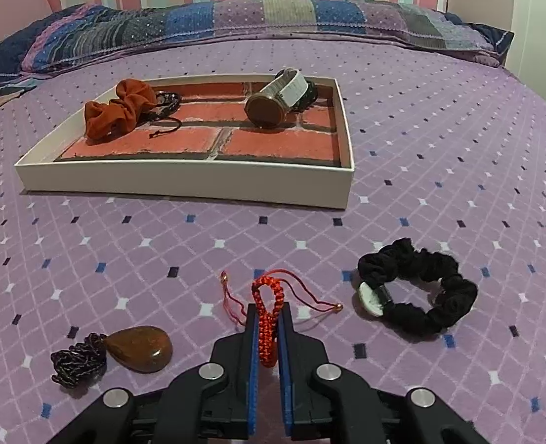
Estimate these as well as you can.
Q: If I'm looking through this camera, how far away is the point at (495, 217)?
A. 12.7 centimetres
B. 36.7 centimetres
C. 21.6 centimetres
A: C
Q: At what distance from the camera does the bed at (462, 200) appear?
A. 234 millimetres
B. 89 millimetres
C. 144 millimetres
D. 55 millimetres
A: A
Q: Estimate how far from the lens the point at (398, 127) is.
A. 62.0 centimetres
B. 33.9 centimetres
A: B
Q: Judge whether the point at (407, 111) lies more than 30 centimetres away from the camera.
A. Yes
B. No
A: A
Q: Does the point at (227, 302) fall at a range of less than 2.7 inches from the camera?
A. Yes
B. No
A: B
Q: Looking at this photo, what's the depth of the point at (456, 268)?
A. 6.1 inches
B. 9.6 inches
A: A
